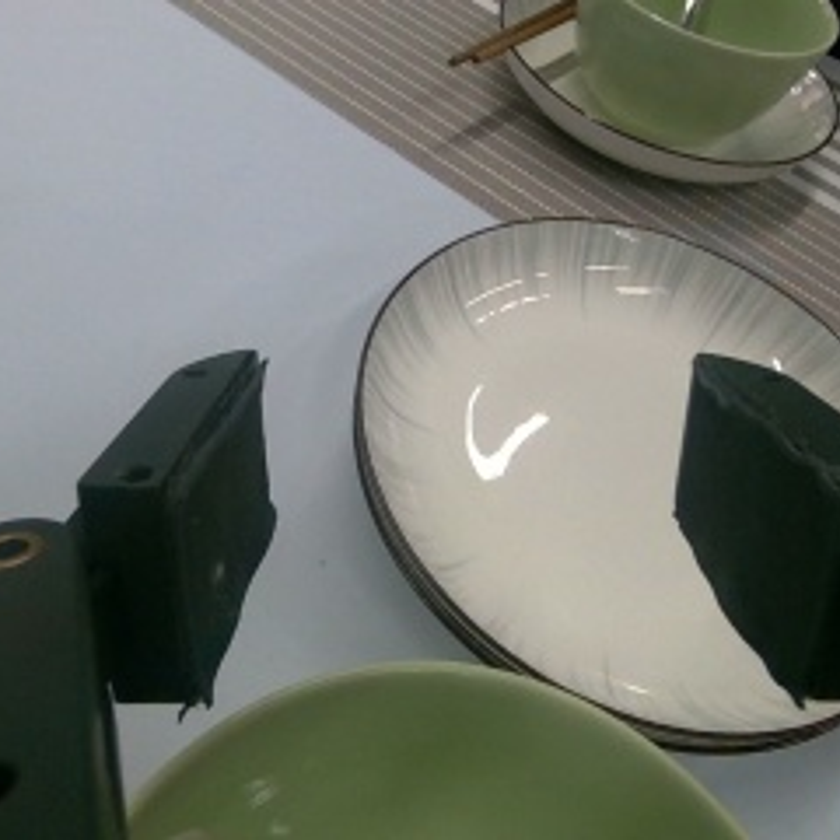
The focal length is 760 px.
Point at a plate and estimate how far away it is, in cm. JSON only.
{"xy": [544, 330], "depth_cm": 27.6}
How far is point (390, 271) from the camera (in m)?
0.302
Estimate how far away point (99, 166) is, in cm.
30.8
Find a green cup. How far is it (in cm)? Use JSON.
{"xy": [680, 82], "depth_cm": 33.3}
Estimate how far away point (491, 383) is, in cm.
25.9
